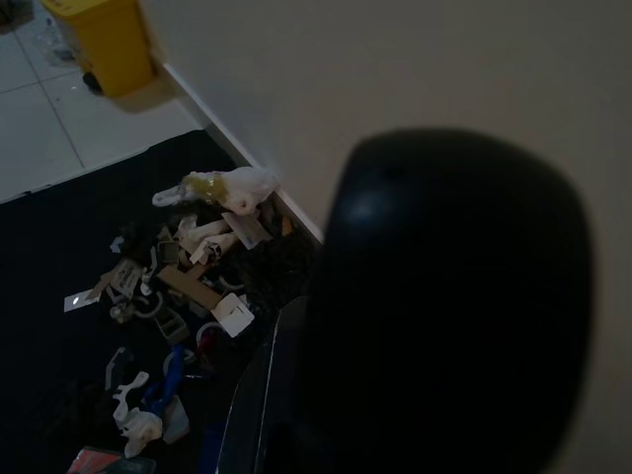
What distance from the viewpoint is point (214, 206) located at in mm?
929

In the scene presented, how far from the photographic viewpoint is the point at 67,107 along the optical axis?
4.487ft

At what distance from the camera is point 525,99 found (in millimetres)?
382

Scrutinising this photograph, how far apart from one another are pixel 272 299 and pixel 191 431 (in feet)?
0.932

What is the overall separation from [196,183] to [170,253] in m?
0.175

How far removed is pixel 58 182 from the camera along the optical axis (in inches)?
44.93

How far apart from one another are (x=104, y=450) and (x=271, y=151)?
0.677 metres

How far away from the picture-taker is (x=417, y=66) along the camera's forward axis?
465 mm

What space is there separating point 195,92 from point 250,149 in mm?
354

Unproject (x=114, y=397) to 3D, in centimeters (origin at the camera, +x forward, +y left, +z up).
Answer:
(74.3, 37.7, -30.7)

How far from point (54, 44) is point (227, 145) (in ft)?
3.429

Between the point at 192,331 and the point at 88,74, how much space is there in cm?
106.6

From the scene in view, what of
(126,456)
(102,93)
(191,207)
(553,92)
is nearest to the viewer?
(553,92)

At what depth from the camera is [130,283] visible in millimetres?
890

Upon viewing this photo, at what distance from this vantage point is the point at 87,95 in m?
1.416

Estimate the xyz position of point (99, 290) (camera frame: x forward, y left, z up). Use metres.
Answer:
(0.869, 0.473, -0.128)

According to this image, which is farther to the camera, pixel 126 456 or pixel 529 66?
pixel 126 456

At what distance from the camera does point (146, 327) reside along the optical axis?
2.830 ft

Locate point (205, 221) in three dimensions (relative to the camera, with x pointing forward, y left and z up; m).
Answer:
(0.936, 0.260, 0.023)

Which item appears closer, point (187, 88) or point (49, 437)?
point (49, 437)

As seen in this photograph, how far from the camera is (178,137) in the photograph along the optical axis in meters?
1.269

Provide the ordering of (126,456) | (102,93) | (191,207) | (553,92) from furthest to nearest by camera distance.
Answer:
(102,93)
(191,207)
(126,456)
(553,92)
